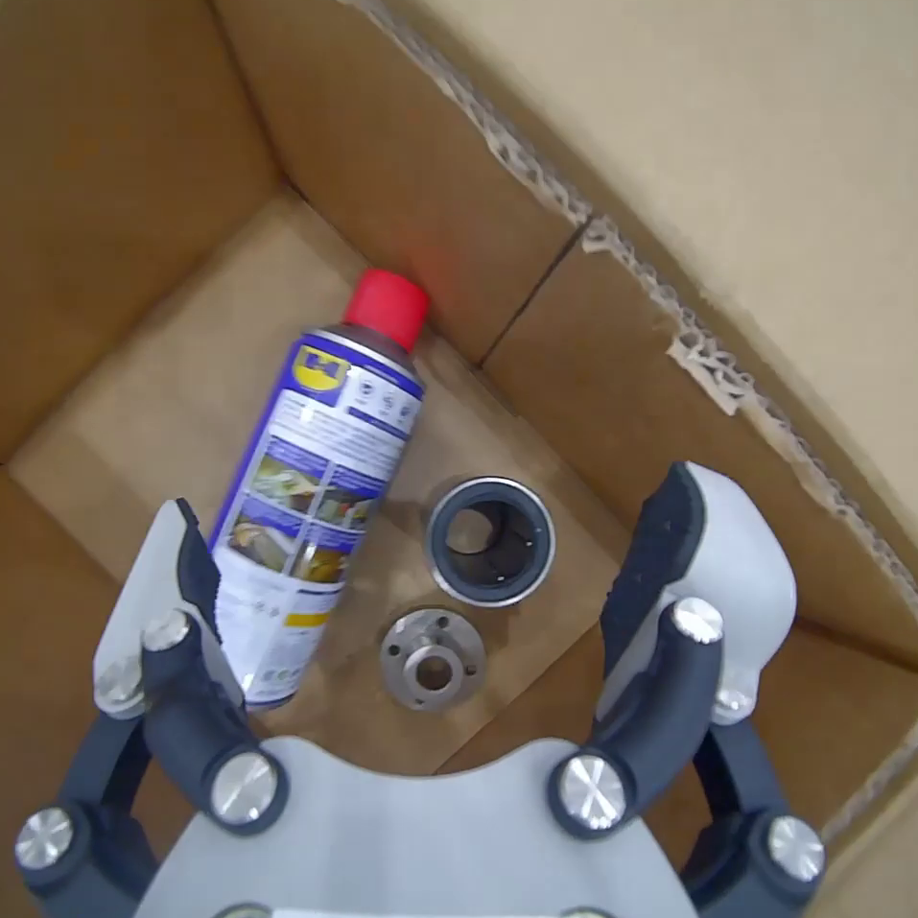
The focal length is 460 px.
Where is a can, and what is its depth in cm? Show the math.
Pixel: (318, 465)
Edges: (242, 456), (374, 514)
Span in the image = √((374 − 242)² + (514 − 456)²) = 144 px
Physical span ≈ 5.9 cm
Depth = focal length × physical span / span in the image = 460 × 5.9 / 144 = 18.8 cm
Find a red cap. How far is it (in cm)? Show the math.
Pixel: (387, 303)
Edges: (355, 290), (422, 322)
Span in the image = √((422 − 355)² + (322 − 290)²) = 74 px
Physical span ≈ 3.2 cm
Depth = focal length × physical span / span in the image = 460 × 3.2 / 74 = 19.9 cm
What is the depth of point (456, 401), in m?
0.24
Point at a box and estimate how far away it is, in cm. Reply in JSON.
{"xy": [762, 240], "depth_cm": 8.7}
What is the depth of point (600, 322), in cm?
12.0
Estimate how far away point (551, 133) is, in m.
0.09
